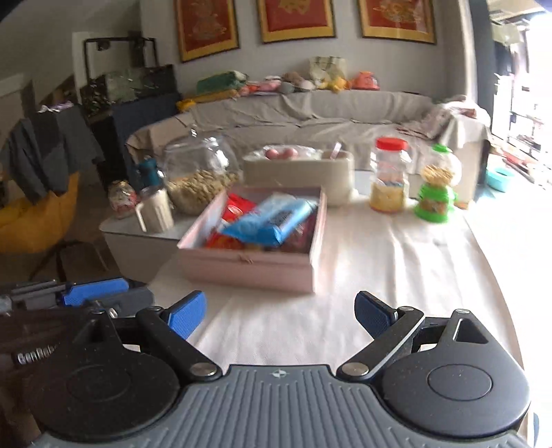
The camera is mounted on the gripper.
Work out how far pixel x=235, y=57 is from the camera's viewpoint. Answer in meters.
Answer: 2.048 m
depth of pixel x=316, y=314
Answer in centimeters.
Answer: 31.7 cm
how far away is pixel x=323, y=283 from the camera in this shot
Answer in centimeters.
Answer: 36.4 cm
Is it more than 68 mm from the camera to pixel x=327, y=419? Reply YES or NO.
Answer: NO
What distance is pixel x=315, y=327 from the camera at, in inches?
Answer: 11.8 in
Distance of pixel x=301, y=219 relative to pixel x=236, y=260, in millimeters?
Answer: 114 mm
